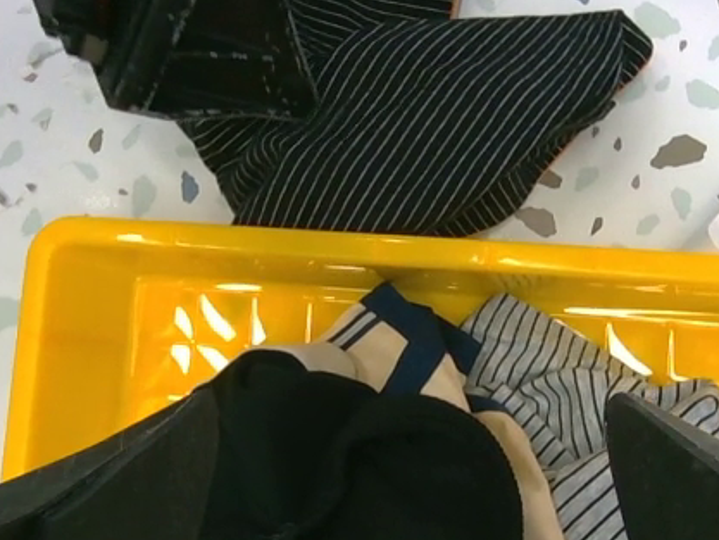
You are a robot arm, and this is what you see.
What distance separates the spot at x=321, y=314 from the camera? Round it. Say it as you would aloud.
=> Thirty-two centimetres
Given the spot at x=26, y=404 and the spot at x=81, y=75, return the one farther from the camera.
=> The spot at x=81, y=75
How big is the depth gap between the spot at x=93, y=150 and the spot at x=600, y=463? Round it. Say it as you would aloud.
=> Thirteen centimetres
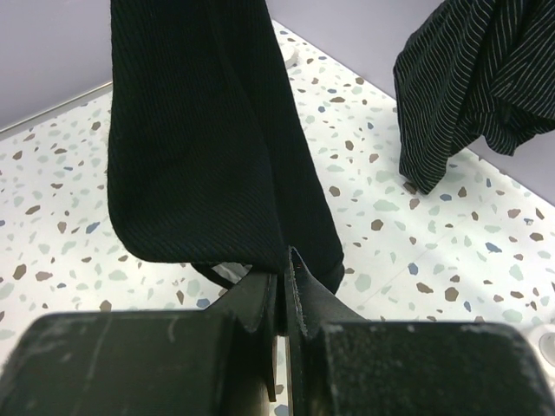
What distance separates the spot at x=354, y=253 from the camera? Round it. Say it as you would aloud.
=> Forty-three centimetres
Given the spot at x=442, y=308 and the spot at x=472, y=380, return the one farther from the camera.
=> The spot at x=442, y=308
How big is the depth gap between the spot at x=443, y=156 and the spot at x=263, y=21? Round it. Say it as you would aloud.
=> Twenty-six centimetres
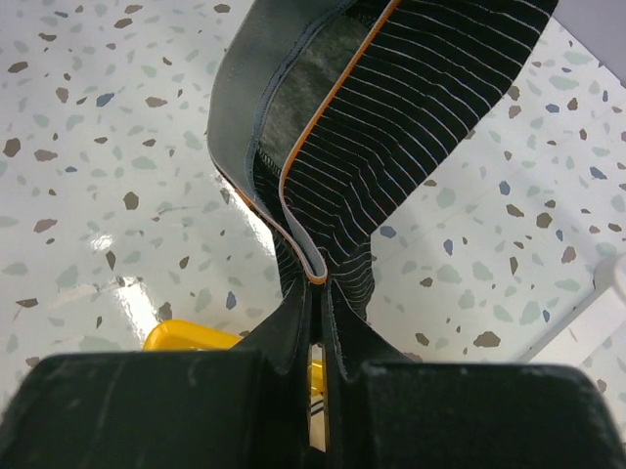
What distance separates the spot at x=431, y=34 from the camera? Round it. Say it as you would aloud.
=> Twelve centimetres
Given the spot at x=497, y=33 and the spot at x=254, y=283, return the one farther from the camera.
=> The spot at x=254, y=283
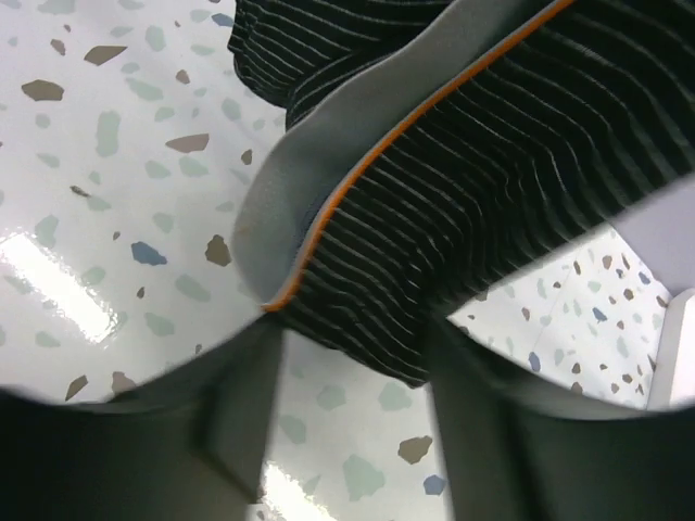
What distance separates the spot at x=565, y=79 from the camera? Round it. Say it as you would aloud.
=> Eleven centimetres
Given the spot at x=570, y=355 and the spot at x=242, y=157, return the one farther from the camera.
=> The spot at x=570, y=355
